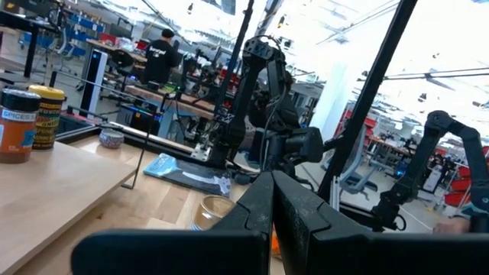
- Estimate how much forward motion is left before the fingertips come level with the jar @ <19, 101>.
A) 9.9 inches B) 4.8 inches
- A
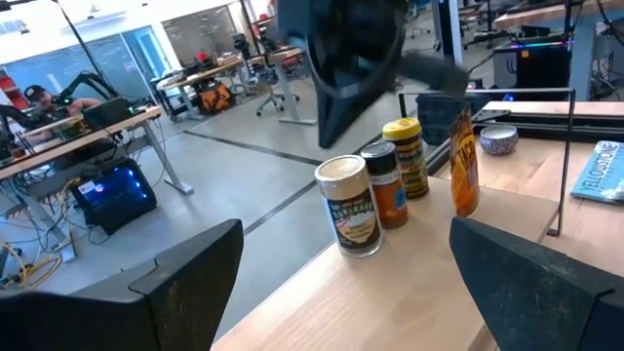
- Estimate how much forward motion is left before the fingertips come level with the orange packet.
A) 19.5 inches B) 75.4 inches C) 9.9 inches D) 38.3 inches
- C
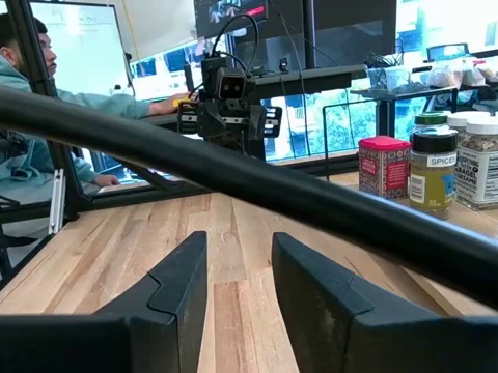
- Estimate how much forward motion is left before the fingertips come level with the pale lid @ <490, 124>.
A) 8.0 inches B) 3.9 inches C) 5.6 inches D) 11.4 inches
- D
